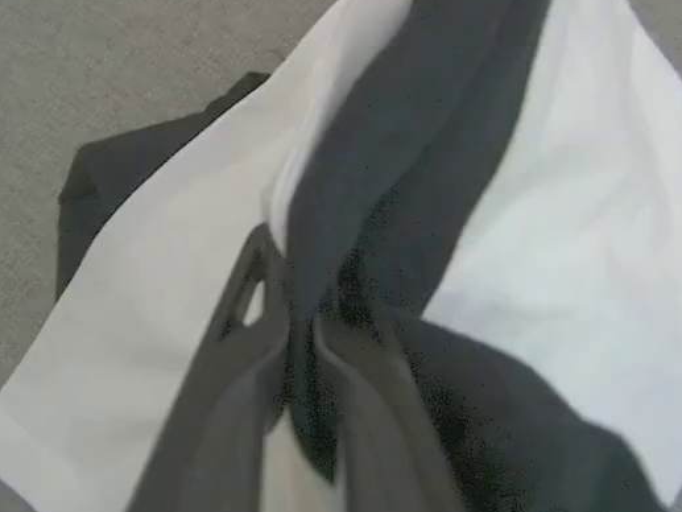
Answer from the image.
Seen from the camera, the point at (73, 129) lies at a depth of 23.7 centimeters.
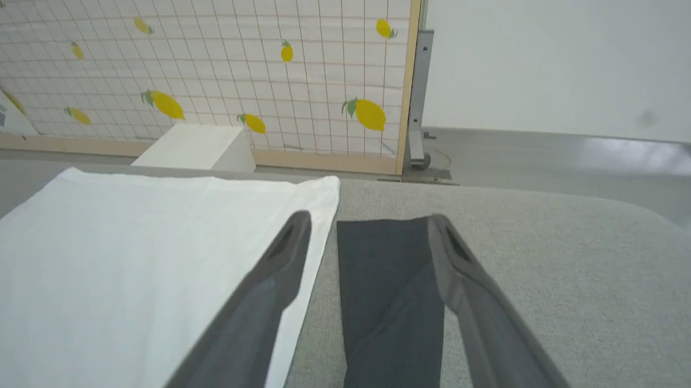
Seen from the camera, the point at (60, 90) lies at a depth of 90.9 centimeters.
